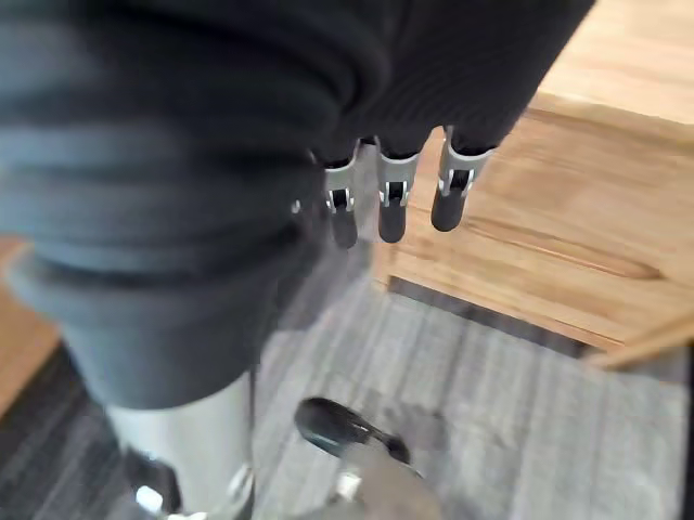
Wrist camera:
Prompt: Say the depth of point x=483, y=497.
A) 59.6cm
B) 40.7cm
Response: A

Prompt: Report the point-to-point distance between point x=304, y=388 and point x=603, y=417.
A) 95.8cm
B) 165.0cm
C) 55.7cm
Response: C

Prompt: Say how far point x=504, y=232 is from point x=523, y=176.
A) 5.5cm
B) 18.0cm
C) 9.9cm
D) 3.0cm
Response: C

